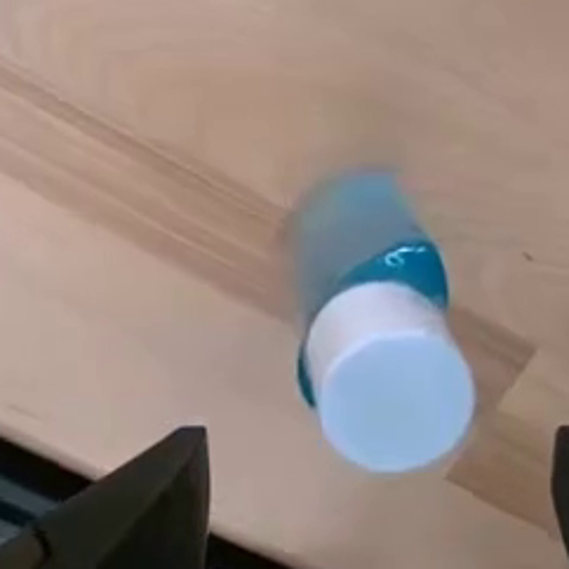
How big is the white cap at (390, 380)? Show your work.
Actual span ≈ 2.7 cm
Edge pixels: (367, 286), (413, 468)
Apparent span = √((413 − 367)² + (468 − 286)²) = 188 px
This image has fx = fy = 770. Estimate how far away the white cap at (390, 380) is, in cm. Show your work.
Distance from the camera = focal length × actual span ÷ apparent span = 770 × 2.7 ÷ 188 = 11.1 cm
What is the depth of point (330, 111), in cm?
17.7
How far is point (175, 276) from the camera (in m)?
0.19
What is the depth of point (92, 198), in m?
0.18
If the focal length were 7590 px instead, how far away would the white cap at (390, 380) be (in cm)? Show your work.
Distance from the camera = focal length × actual span ÷ apparent span = 7590 × 2.7 ÷ 188 = 109.0 cm
